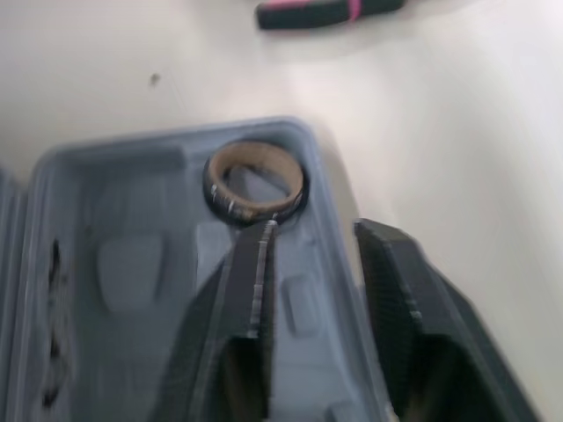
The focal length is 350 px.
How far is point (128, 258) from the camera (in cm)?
13.7
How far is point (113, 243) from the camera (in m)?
0.14
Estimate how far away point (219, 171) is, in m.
0.15
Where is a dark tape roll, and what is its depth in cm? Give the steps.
Location: (260, 156)
Edge pixels: (203, 182), (306, 182)
Span in pixels = 306 − 203 = 103 px
Actual span ≈ 4.3 cm
Distance from the camera = focal length × actual span / span in pixels = 350 × 4.3 / 103 = 14.6 cm
